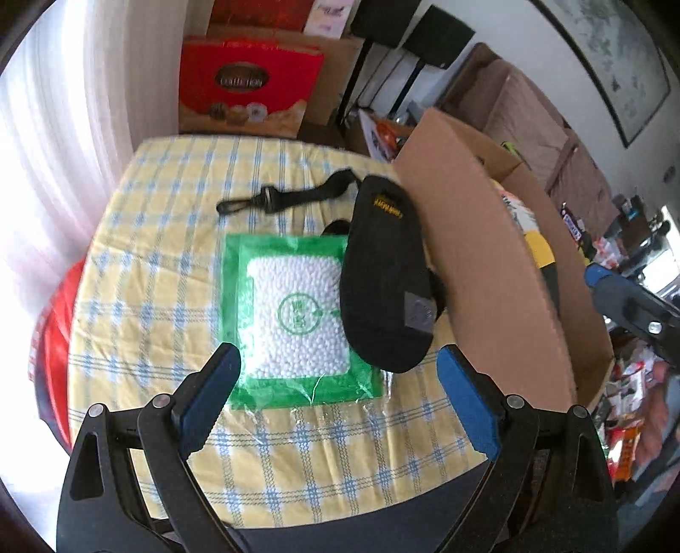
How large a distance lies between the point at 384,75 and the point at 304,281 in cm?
102.0

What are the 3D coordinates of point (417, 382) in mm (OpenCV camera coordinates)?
(71, 96, 216)

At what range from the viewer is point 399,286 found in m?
0.215

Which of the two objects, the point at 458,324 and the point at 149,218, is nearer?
the point at 149,218

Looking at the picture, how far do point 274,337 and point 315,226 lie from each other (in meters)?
0.122

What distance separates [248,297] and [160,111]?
37.6 centimetres

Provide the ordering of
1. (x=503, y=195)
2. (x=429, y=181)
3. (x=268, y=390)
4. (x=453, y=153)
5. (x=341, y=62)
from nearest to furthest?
(x=268, y=390), (x=453, y=153), (x=429, y=181), (x=503, y=195), (x=341, y=62)

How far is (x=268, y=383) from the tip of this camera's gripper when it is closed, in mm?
73

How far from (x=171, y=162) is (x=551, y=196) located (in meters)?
1.610

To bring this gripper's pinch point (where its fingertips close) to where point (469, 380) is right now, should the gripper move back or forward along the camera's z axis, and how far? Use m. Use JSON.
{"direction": "back", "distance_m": 0.051}

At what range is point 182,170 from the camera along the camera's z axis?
23.5 centimetres

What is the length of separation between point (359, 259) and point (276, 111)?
49.4 cm

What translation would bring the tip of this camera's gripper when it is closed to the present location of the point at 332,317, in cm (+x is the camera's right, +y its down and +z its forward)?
(-0.4, -0.3, 6.6)

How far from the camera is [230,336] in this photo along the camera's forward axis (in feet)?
0.586

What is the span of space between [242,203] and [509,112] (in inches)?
39.47

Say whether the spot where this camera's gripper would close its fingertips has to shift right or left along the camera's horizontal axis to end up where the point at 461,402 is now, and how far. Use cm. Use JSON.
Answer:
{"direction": "right", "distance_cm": 4.6}

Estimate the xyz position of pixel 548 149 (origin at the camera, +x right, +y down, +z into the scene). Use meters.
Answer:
(0.931, -0.557, 0.787)

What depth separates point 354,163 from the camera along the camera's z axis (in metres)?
0.326

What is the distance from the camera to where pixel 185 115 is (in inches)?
17.42

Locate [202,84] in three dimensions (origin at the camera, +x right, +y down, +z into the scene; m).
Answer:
(-0.284, -0.398, 0.390)

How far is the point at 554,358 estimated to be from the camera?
0.144m

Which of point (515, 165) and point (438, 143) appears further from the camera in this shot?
point (515, 165)

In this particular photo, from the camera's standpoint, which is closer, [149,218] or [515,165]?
[149,218]

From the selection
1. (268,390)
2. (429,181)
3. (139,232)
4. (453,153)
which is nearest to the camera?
(268,390)

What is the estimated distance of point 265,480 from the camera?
0.452 ft

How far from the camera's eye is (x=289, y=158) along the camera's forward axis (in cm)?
28.9

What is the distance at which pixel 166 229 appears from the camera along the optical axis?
0.201 meters
